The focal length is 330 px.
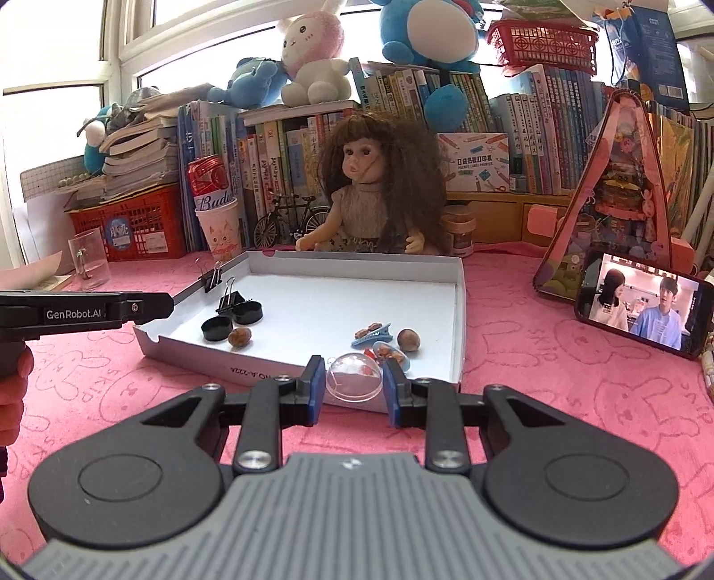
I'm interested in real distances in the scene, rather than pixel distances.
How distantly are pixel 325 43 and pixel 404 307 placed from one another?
20.67 inches

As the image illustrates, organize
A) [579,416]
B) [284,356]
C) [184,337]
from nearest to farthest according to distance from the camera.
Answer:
[579,416] < [284,356] < [184,337]

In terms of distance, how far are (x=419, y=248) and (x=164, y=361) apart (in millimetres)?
321

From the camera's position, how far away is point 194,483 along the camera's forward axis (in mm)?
46

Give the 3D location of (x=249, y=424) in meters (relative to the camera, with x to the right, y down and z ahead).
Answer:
(-0.024, 0.032, 0.070)

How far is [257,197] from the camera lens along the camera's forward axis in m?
0.595

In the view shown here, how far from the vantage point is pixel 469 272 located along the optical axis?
43.4 centimetres

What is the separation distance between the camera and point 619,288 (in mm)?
265

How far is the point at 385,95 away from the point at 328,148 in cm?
17.2

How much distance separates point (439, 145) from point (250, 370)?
0.434 meters

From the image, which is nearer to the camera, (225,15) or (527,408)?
(527,408)

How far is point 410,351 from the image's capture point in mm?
284

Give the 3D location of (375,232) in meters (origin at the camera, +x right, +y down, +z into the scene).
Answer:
(0.031, -0.075, 0.470)

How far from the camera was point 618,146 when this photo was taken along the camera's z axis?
239 mm

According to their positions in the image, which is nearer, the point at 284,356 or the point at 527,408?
the point at 527,408

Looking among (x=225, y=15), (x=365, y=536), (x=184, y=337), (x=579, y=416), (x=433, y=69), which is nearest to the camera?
(x=365, y=536)

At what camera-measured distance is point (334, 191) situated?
0.506 meters

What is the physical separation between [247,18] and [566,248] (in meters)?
0.833

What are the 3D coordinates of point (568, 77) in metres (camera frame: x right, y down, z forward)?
(0.377, -0.362, 0.406)

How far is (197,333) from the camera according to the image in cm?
32.8

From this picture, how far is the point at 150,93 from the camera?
614mm

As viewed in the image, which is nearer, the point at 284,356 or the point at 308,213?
the point at 284,356

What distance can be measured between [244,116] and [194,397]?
59.8 cm
